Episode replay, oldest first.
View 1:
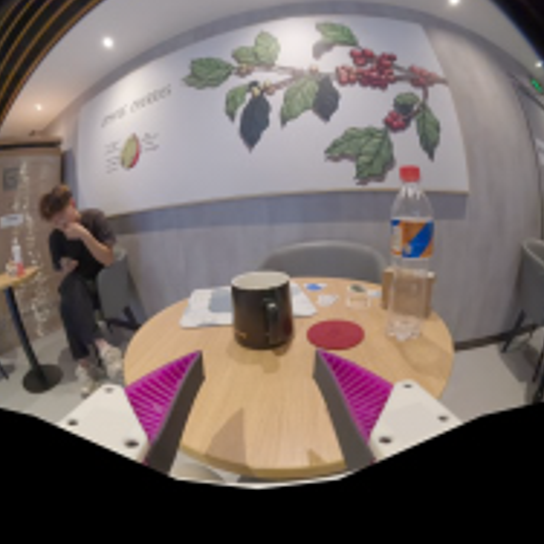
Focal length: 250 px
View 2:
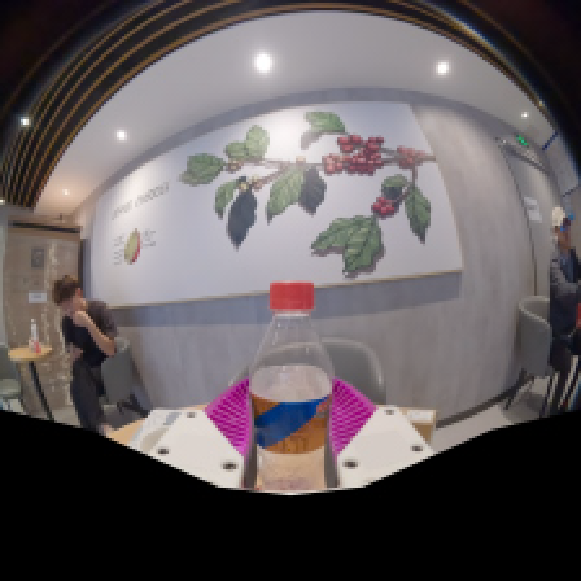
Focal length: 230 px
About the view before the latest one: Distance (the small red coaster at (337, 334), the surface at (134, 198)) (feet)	5.8
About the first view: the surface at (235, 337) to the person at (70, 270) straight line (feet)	4.8
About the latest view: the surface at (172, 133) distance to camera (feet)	4.5
